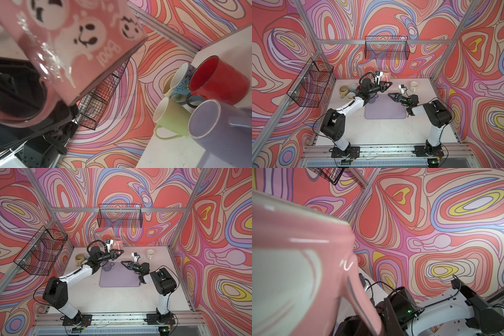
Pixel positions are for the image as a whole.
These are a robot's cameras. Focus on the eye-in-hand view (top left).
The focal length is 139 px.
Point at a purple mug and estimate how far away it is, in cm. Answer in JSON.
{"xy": [230, 131], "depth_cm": 20.4}
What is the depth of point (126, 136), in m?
0.743
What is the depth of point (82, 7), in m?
0.080
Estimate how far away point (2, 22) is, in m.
0.083
